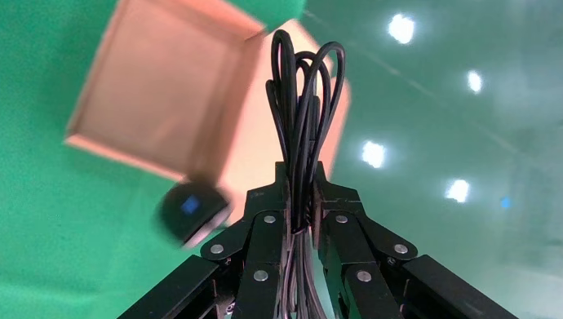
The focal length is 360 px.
(1) Assess if the point at column 547, row 307 is at a larger distance from the camera than the point at column 40, row 73. True or false?
Solution: True.
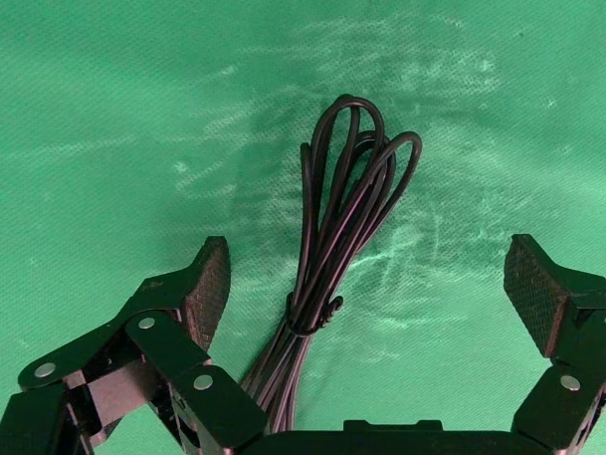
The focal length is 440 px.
(2) Assess if the point at column 48, row 112 is at a larger distance from the camera than the point at column 15, row 427. True or false?
Solution: True.
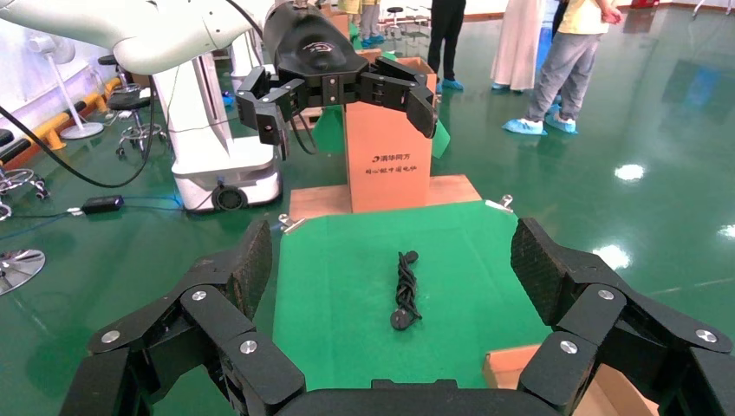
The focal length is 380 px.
(3) Assess if the point at column 509, row 130 is at a larger distance from the camera than the point at column 462, row 334. True or false?
Solution: True.
